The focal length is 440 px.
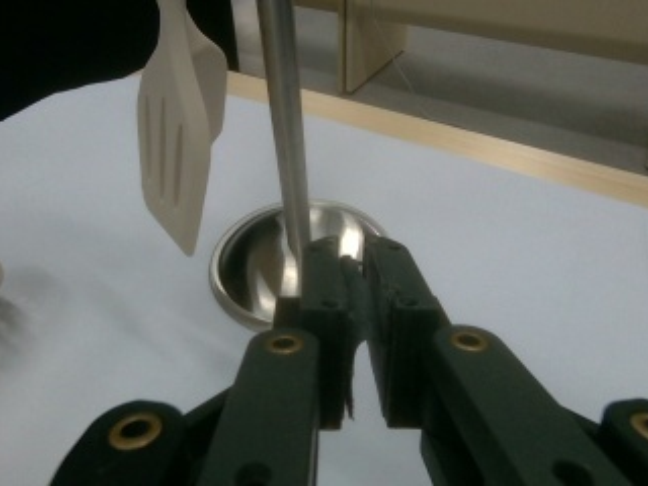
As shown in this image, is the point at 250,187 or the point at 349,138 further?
the point at 349,138

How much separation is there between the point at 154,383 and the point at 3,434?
92 millimetres

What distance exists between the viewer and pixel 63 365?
291mm

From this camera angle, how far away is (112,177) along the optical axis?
1.454 ft

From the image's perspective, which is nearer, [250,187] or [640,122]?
[250,187]

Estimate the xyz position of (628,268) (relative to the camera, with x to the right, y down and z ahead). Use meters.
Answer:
(0.230, 0.019, 0.336)

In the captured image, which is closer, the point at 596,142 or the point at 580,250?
the point at 580,250

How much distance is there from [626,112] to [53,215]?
6.483 feet

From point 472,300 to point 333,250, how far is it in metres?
0.233

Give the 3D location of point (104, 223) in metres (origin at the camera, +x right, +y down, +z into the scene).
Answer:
(-0.199, -0.017, 0.392)

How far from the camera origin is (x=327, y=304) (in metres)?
0.082

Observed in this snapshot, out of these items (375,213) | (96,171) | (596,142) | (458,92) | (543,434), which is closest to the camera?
(543,434)

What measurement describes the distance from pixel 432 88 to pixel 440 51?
0.381 meters

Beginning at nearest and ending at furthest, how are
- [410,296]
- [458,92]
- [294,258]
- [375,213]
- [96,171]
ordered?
[410,296], [294,258], [375,213], [96,171], [458,92]

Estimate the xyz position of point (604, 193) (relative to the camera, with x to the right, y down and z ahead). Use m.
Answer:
(0.269, -0.048, 0.427)

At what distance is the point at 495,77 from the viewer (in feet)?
6.363

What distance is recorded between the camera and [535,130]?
5.376 feet

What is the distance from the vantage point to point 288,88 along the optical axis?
0.243 metres

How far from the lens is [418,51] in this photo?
215.6 centimetres

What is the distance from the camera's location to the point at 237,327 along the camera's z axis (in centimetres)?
30.8

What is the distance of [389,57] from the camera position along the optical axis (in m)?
2.039

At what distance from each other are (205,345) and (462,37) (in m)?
2.398

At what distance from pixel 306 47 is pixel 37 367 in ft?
7.303
